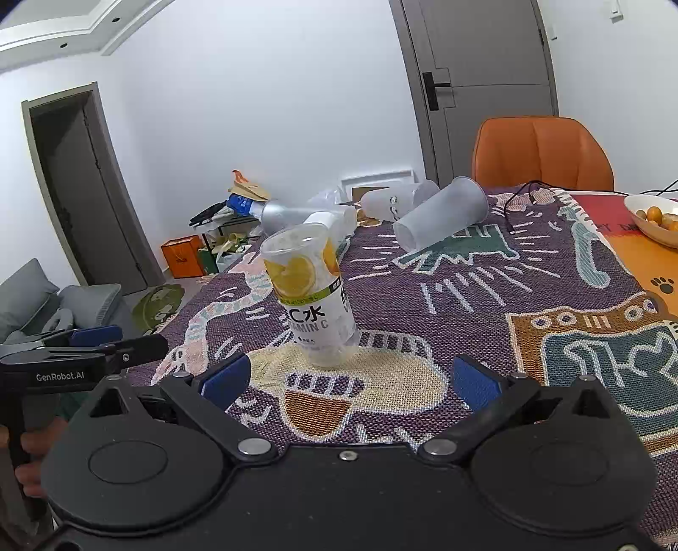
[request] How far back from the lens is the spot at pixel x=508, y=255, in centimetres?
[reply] about 39.2 centimetres
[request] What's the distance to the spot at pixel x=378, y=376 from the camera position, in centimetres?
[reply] about 27.7 centimetres
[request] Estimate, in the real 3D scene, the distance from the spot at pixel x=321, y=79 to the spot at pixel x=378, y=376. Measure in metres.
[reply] about 1.841 metres
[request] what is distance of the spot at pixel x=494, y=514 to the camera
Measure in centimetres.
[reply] about 3.6 centimetres
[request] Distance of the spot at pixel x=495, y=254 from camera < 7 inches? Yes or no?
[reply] no
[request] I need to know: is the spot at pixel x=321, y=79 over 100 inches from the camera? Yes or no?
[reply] no
